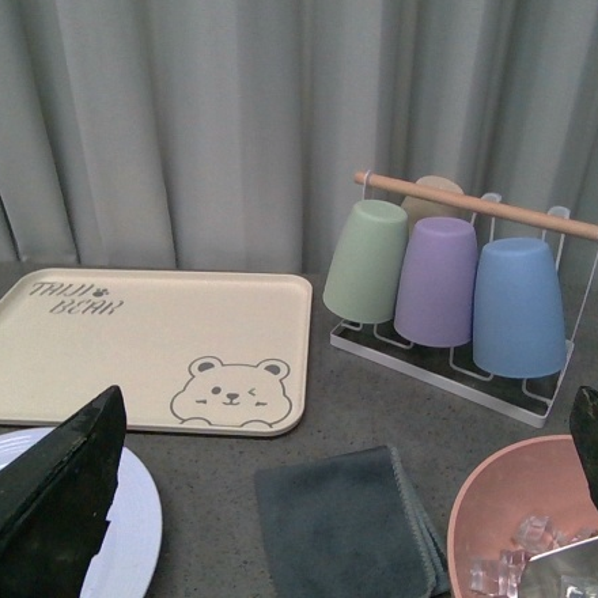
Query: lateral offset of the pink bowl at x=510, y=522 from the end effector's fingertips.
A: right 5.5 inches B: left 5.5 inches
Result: A
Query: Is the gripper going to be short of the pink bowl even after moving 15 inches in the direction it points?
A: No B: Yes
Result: A
